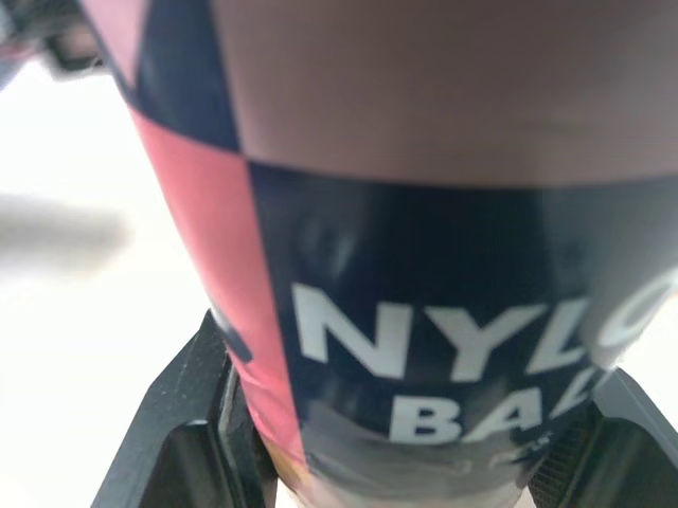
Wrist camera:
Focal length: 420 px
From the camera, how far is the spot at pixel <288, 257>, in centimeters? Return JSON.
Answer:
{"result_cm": 4.4}
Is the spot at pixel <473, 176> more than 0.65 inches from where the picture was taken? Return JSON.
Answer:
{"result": true}
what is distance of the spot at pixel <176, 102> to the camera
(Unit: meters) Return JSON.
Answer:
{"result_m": 0.038}
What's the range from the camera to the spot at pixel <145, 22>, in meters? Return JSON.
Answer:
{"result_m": 0.035}
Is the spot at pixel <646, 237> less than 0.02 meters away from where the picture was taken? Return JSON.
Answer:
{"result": false}
